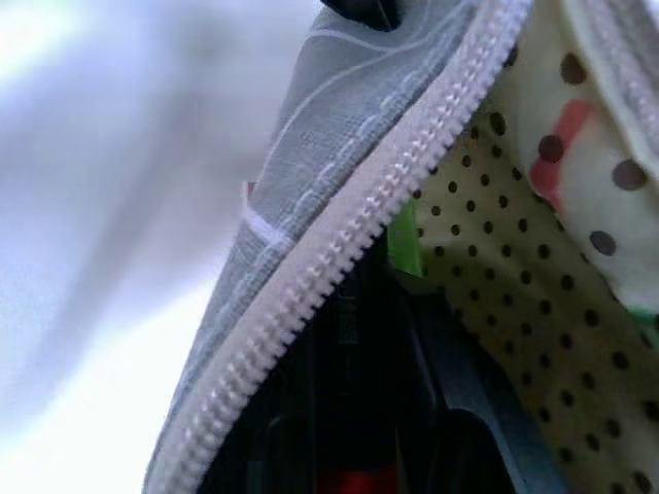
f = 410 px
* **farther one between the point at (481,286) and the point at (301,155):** point at (481,286)
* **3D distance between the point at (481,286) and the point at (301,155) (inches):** 2.1
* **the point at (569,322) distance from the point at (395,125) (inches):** 2.1
